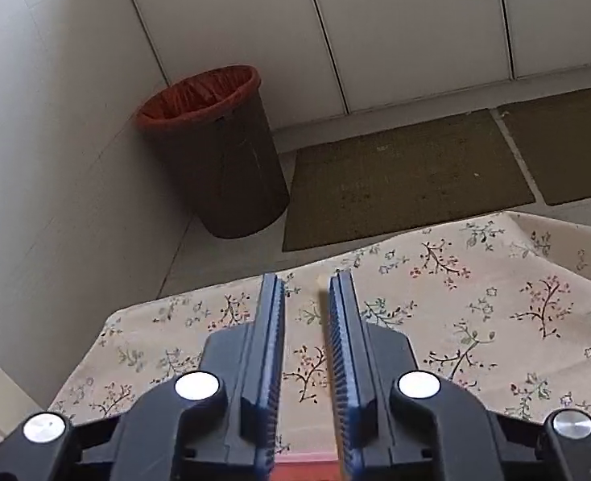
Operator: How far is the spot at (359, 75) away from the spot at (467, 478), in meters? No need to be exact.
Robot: 1.11m
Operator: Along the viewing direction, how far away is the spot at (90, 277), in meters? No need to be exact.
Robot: 0.80m
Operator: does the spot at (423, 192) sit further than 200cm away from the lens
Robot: no
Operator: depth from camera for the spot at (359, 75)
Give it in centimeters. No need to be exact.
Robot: 108cm
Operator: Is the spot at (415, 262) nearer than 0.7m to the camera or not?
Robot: yes
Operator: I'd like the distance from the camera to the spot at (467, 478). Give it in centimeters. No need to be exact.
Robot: 6cm
